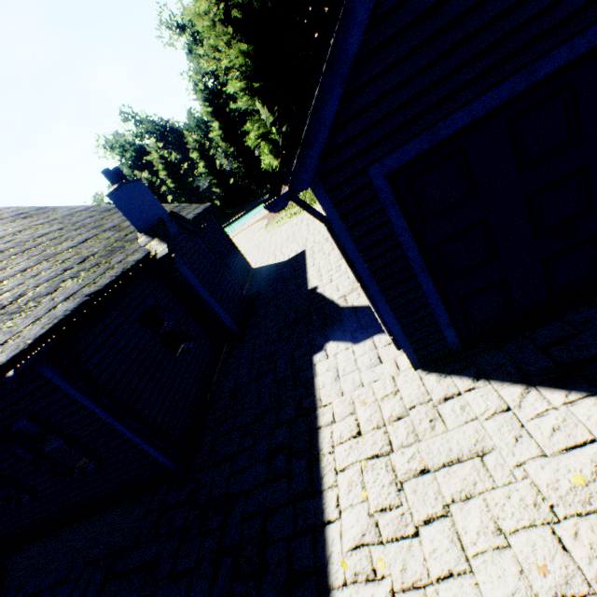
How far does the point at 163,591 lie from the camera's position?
13.3 ft

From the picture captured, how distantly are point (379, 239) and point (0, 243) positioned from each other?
878cm

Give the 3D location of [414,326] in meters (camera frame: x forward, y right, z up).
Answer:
(4.25, 1.66, -0.39)

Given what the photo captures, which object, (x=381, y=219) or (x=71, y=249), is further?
(x=71, y=249)

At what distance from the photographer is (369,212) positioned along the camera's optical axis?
3500 mm

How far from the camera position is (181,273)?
27.2ft

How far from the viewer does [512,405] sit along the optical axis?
3.49 metres

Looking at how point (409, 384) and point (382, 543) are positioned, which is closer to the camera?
point (382, 543)

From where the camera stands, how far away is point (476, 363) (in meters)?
4.16

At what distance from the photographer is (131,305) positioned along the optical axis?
22.1 ft

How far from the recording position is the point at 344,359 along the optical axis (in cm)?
574

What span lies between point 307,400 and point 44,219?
949 centimetres

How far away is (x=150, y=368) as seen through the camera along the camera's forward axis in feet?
20.8

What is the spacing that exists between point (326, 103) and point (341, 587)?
465cm

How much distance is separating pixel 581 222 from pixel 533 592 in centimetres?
383

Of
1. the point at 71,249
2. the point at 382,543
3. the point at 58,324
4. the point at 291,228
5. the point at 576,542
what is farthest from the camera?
the point at 291,228

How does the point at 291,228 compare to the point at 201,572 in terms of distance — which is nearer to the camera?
the point at 201,572

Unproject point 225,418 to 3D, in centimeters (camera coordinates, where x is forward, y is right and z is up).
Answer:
(637, -156, -256)

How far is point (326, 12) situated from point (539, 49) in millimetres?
2145

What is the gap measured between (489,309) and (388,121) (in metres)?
2.86

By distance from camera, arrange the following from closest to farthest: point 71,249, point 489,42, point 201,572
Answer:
point 489,42 < point 201,572 < point 71,249

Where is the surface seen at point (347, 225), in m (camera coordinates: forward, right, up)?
(3.57, 0.59, 0.88)

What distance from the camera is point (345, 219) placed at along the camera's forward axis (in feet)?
11.6
